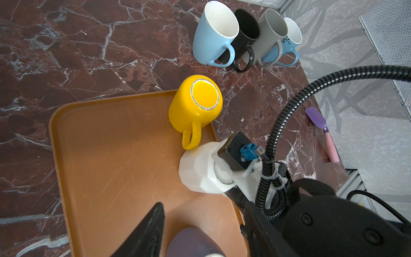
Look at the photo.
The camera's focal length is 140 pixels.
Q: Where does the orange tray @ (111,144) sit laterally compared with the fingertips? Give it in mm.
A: left: 158 mm
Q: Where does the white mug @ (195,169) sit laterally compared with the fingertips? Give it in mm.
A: left: 12 mm
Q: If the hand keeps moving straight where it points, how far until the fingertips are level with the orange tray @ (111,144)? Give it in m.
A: 0.151 m
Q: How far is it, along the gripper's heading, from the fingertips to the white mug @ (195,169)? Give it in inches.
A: 4.4 in
